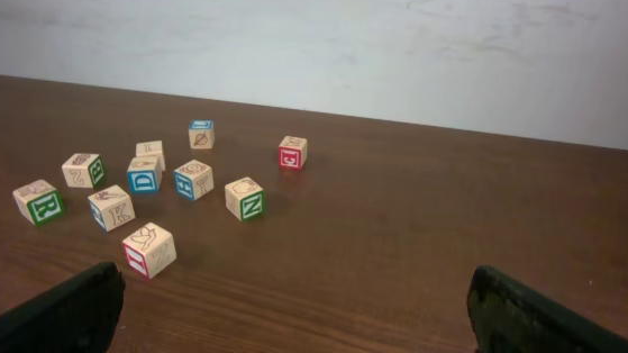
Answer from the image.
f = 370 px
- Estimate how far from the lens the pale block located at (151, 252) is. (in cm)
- 30 centimeters
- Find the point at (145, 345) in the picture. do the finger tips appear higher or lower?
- Higher
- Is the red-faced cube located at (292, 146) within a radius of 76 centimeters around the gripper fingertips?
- Yes
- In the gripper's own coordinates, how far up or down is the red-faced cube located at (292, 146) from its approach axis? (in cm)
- 12 centimeters down
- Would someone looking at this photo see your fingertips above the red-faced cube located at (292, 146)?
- No
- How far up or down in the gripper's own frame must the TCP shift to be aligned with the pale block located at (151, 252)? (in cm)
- 13 centimeters down
